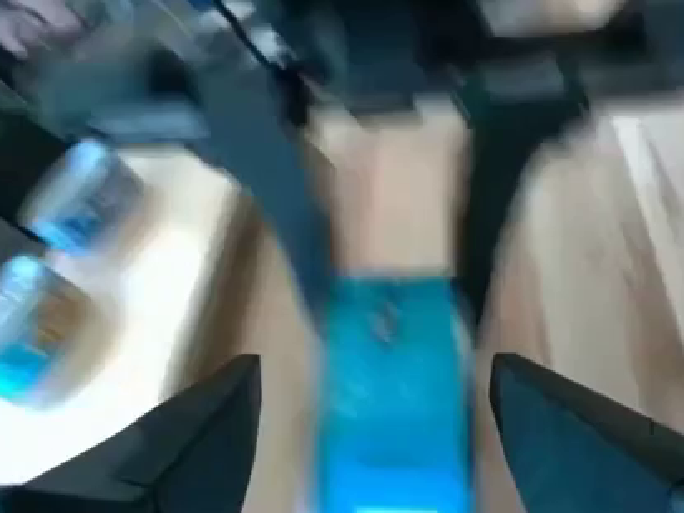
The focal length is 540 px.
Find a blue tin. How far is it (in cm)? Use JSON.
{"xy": [394, 384], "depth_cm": 12.6}
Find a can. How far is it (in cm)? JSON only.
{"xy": [88, 190], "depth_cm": 37.9}
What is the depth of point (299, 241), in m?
0.145
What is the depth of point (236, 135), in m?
0.134
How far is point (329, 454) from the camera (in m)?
0.121
